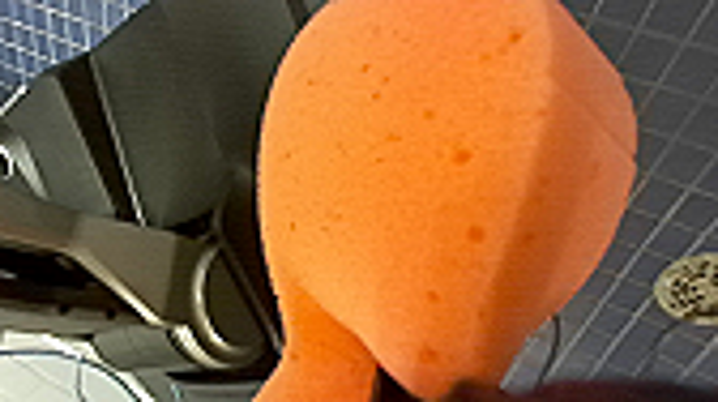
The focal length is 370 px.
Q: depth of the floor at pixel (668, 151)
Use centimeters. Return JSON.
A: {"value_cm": 48.2}
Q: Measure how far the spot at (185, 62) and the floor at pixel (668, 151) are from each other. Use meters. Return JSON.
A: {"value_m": 0.593}
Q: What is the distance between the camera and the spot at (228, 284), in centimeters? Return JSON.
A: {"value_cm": 33.9}
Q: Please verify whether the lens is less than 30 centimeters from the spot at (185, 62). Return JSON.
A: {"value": false}
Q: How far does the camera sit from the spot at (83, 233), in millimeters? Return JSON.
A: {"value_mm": 272}
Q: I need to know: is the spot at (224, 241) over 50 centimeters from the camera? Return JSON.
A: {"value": false}
